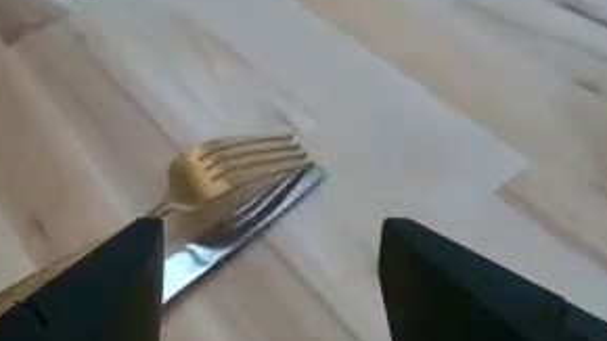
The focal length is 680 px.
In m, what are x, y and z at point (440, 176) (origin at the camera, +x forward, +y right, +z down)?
(0.269, 0.051, 0.002)

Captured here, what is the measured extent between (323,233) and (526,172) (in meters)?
0.079

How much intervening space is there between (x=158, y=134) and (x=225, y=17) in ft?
0.265

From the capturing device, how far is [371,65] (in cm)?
31.0

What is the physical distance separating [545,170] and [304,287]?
0.100m

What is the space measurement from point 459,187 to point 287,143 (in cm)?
7.0

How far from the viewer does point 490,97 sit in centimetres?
29.0

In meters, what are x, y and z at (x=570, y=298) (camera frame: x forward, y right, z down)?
(0.234, 0.085, 0.041)

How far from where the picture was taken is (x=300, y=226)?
26.2cm

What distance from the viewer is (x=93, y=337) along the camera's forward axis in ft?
0.217

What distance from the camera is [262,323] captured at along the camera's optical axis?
0.240 meters

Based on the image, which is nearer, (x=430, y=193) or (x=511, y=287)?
(x=511, y=287)

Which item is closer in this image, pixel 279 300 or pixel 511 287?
pixel 511 287

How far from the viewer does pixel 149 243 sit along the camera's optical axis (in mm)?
93

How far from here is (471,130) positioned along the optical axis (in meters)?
0.281

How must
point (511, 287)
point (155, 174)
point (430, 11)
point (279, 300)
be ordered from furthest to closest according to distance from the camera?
point (430, 11) > point (155, 174) > point (279, 300) > point (511, 287)

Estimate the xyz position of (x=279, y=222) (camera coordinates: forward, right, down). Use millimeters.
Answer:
(264, -10, 20)

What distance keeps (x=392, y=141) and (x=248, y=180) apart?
0.204 ft

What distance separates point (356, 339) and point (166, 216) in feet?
0.296

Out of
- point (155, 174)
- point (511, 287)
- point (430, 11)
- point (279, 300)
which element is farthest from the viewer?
point (430, 11)

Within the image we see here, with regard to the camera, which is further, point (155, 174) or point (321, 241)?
point (155, 174)

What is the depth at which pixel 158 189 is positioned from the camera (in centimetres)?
28.1

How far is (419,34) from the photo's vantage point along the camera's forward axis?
0.319 metres
